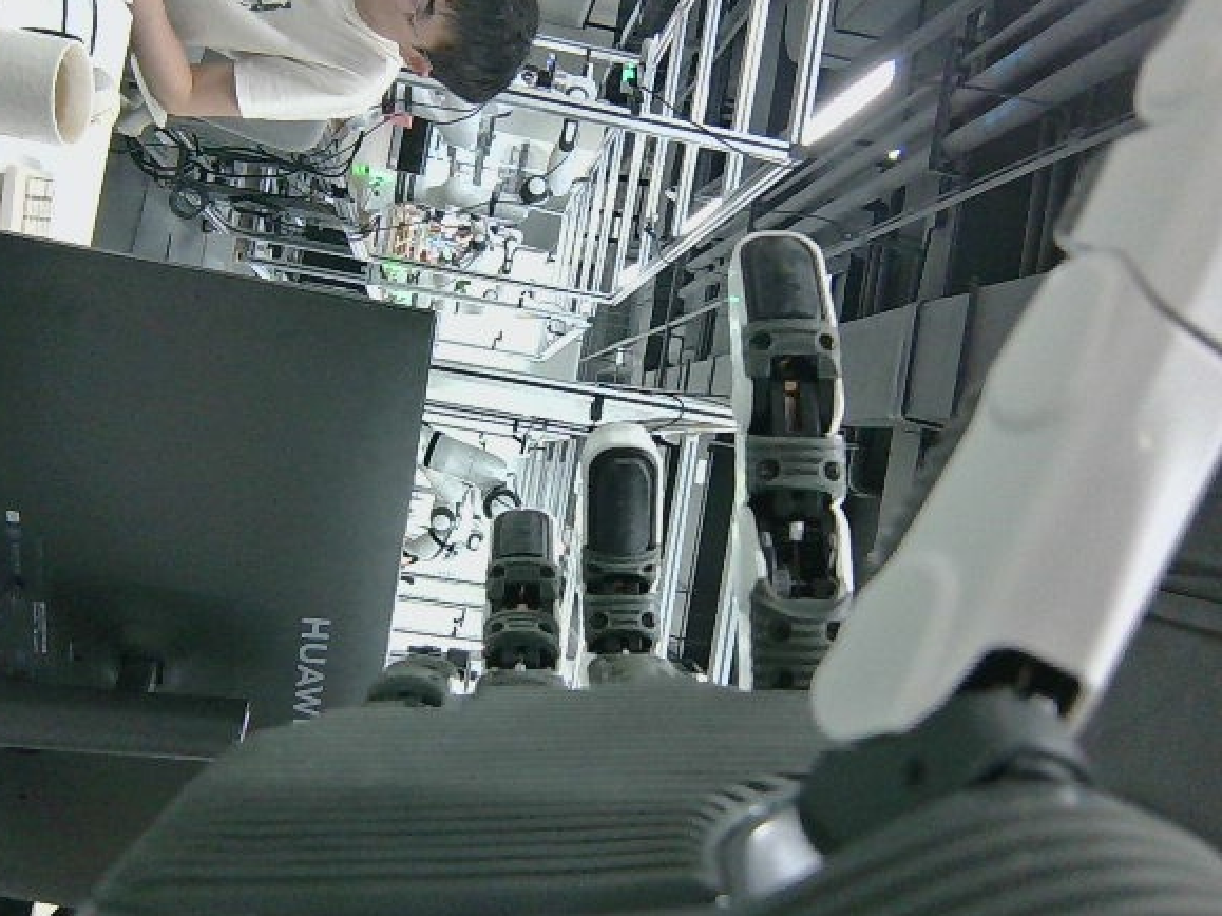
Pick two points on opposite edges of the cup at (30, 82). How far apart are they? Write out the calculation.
True size ≈ 8.5 cm
Opposite edges: (21, 138), (40, 32)
Apparent size = sqrt((40 - 21)^2 + (138 - 32)^2) = 108 px
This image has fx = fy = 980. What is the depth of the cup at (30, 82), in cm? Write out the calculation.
Depth = focal length * true size / apparent size = 980 * 8.5 / 108 = 77.1 cm
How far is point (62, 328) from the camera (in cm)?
58.2
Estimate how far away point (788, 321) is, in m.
0.178
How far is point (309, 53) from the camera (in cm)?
155.9
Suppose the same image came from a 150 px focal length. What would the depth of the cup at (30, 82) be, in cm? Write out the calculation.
Depth = focal length * true size / apparent size = 150 * 8.5 / 108 = 11.8 cm
